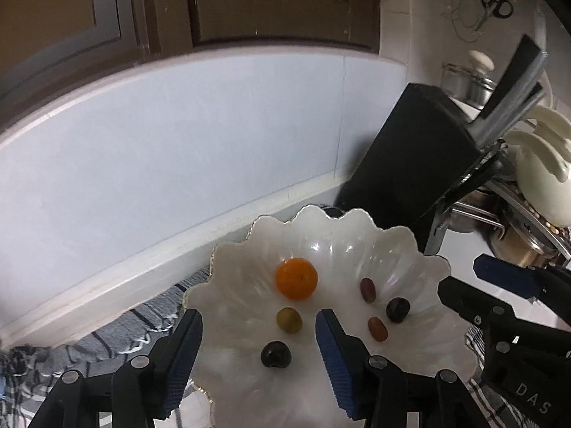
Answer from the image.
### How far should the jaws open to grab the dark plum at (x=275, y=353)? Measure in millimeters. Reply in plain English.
The width across the dark plum at (x=275, y=353) works out to 29mm.

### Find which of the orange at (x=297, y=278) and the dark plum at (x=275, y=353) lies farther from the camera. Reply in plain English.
Comparing the orange at (x=297, y=278) with the dark plum at (x=275, y=353), the object at greater depth is the orange.

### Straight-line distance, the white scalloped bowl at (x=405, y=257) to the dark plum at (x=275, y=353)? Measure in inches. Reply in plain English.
A straight line from the white scalloped bowl at (x=405, y=257) to the dark plum at (x=275, y=353) would be 7.3in long.

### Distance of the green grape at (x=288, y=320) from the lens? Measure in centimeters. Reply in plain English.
From the lens, the green grape at (x=288, y=320) is about 24.9cm away.

